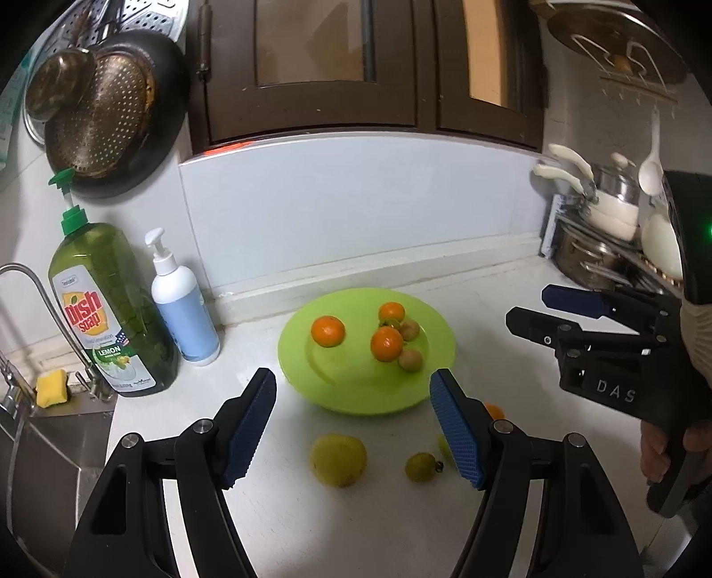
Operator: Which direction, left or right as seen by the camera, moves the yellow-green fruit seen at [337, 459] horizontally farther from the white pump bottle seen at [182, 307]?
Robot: right
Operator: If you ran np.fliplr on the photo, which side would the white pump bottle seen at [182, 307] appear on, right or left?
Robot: right
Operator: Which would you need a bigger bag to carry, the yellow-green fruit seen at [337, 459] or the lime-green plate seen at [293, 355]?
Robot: the lime-green plate
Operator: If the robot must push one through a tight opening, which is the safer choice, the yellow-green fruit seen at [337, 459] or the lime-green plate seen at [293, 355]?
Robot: the yellow-green fruit
